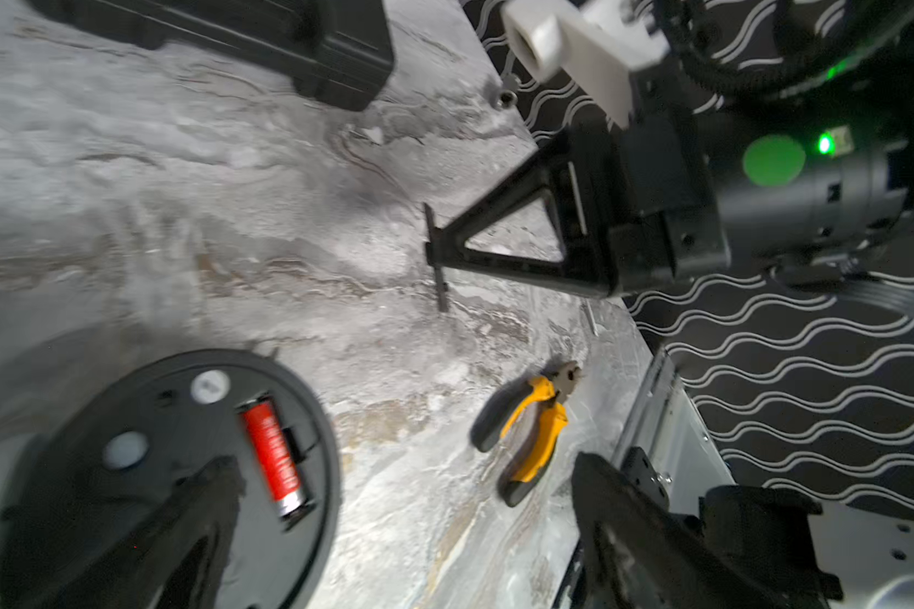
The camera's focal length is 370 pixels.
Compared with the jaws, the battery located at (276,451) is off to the left.
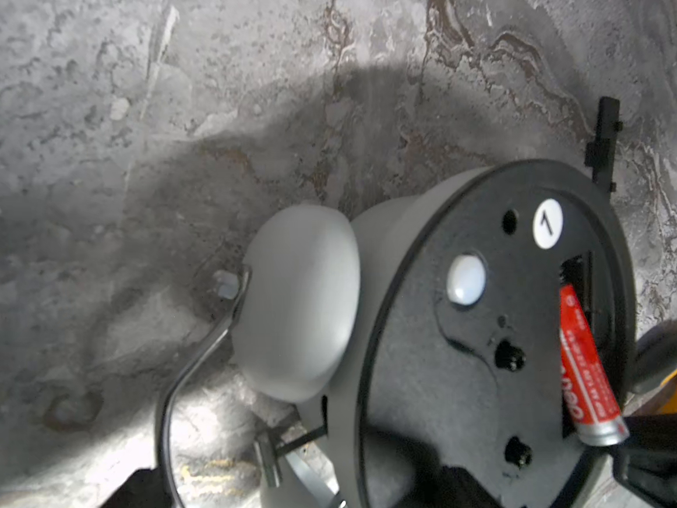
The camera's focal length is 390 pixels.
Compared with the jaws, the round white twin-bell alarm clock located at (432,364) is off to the right.
